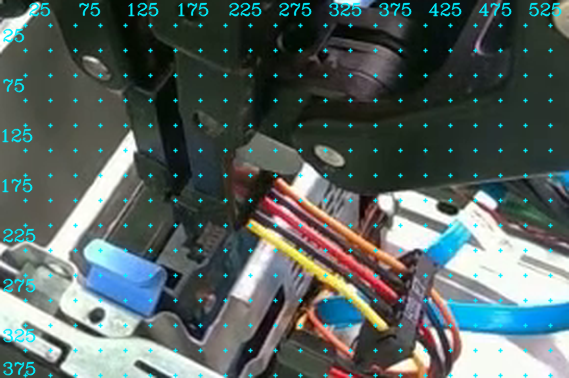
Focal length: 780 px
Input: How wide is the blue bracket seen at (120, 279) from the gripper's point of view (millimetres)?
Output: 11mm.
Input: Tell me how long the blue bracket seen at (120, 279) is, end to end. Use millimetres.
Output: 18mm.
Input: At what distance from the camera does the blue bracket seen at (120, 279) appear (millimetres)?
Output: 155mm.
